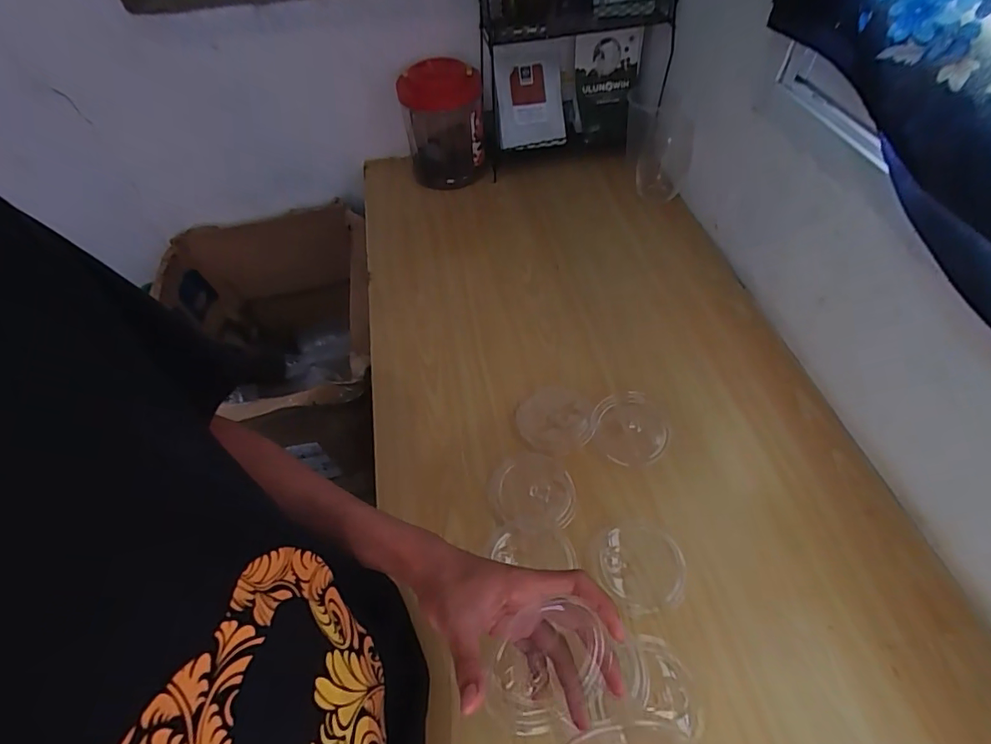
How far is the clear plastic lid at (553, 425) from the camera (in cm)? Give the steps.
Edges: (515, 420), (591, 420)
Actual size ≈ 9.2 cm
Apparent size = 591 − 515 = 76 px
Focal length ≈ 490 px
Depth = focal length × actual size ÷ apparent size = 490 × 9.2 ÷ 76 = 59.3 cm
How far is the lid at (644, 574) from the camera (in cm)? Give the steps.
Edges: (639, 522), (639, 616)
Actual size ≈ 9.3 cm
Apparent size = 616 − 522 = 94 px
Depth = focal length × actual size ÷ apparent size = 490 × 9.3 ÷ 94 = 48.5 cm
